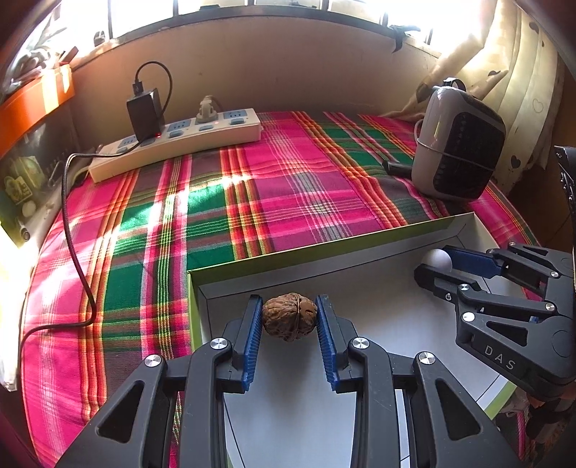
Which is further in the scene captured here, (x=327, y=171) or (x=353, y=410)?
(x=327, y=171)

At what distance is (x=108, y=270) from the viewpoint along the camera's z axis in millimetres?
140

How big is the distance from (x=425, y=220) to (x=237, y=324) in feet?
0.667

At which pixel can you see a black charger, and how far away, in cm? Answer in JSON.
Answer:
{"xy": [144, 113], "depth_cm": 20.1}

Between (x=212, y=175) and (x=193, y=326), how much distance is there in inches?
6.70

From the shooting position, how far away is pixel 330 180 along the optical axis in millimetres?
221

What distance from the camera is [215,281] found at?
120mm

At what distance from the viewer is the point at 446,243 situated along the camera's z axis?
0.570ft

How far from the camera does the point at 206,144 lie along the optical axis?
0.247 m

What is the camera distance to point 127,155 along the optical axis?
21.5cm

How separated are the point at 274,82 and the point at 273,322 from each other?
41.8cm

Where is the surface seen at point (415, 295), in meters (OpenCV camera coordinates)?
(0.094, 0.037, 0.142)

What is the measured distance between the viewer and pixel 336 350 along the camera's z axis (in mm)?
72

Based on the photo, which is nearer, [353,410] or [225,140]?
[353,410]

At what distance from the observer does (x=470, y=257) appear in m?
0.128

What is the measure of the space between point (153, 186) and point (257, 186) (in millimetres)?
120

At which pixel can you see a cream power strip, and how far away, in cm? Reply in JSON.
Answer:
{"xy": [176, 142], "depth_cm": 23.1}

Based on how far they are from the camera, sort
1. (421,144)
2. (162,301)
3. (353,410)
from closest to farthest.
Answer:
(353,410)
(162,301)
(421,144)

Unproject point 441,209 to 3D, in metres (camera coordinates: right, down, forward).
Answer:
(0.176, -0.041, 0.209)
